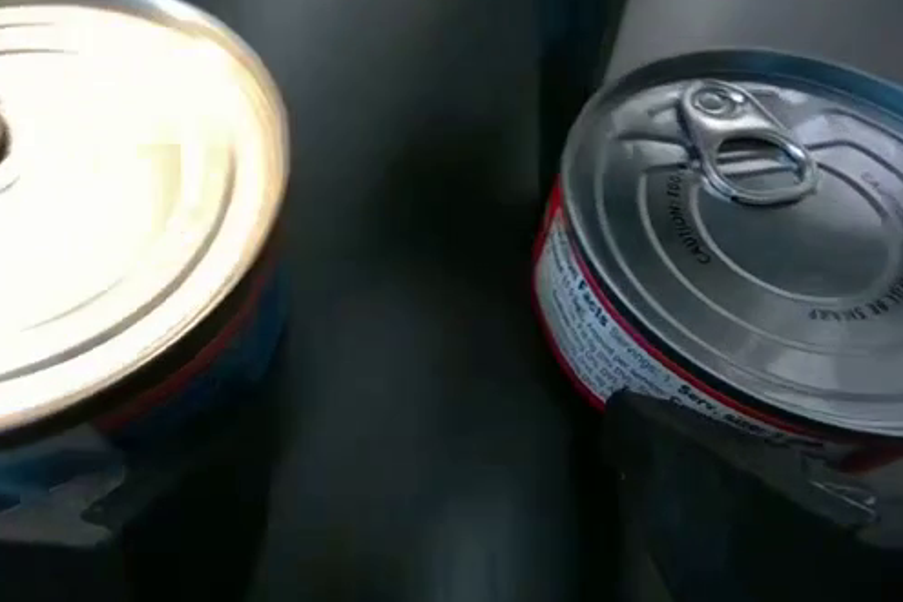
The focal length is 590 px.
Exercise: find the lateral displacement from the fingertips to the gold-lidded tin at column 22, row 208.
61 mm to the left

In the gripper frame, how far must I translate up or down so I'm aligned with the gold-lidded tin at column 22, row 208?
40 mm up

